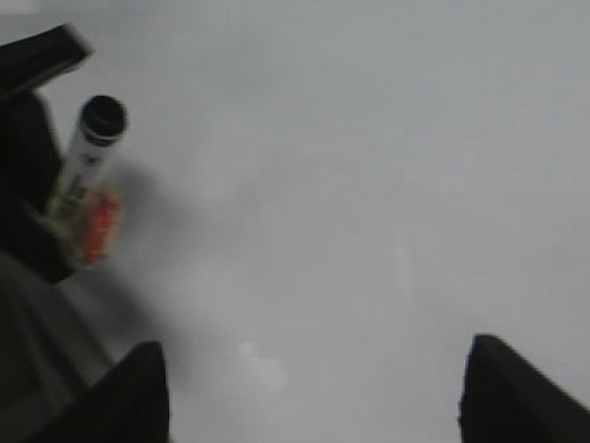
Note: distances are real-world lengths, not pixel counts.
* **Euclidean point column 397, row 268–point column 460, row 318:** 3.9 cm
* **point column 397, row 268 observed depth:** 30.5 cm
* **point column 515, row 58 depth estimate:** 31.5 cm
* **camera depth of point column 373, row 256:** 31.3 cm
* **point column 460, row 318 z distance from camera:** 28.1 cm
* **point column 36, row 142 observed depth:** 28.1 cm
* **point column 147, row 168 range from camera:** 41.9 cm
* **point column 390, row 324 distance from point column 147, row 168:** 20.3 cm
